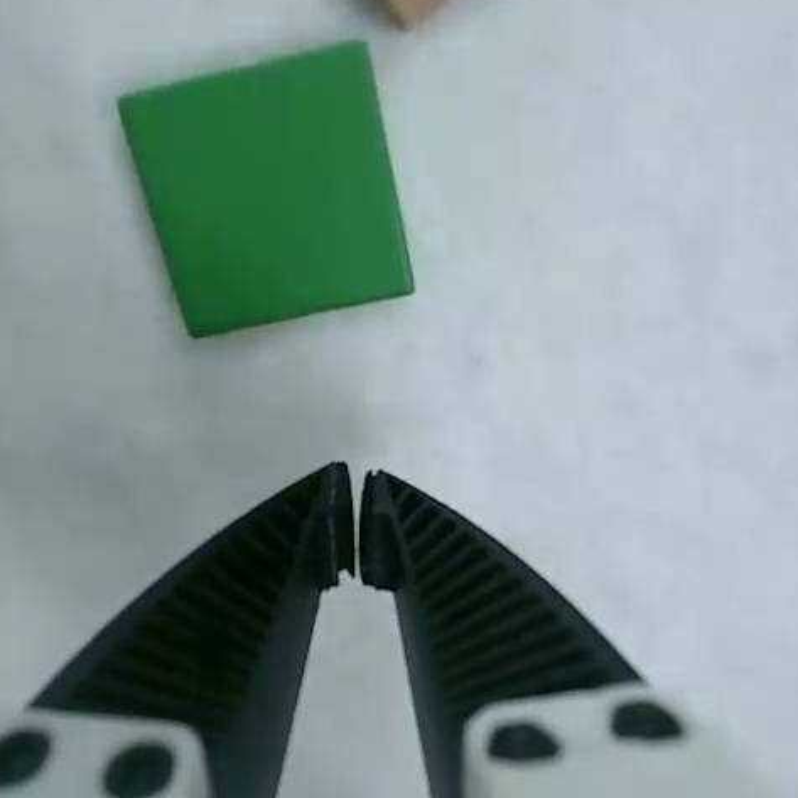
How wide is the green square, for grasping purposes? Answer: Looks like 3.5 centimeters.
